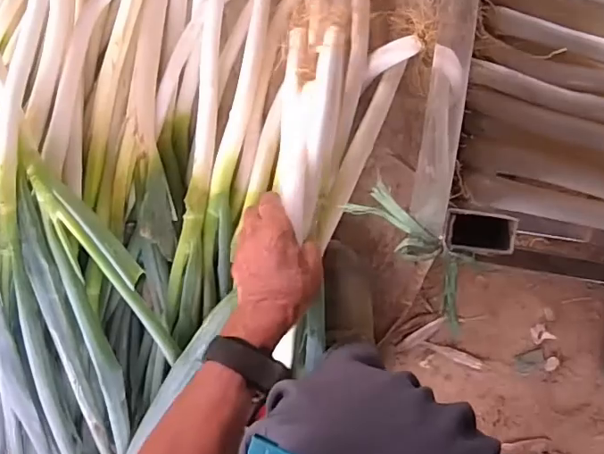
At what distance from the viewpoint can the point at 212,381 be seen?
0.41m

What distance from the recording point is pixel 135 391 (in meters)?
0.66

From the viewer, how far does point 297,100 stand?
1.854 feet

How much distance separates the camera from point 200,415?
39.0 centimetres

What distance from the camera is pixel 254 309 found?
47.2 centimetres

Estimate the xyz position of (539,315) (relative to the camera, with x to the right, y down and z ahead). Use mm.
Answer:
(303, 113, 649)

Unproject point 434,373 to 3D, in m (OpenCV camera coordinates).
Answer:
(0.168, 0.186, 0.666)

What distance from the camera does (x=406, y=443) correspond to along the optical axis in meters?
0.23

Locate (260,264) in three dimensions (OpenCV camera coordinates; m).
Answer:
(-0.037, 0.034, 0.491)

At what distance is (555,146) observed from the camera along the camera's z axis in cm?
41.5

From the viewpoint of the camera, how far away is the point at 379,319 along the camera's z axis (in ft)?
2.19

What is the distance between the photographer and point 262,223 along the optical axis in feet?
1.70
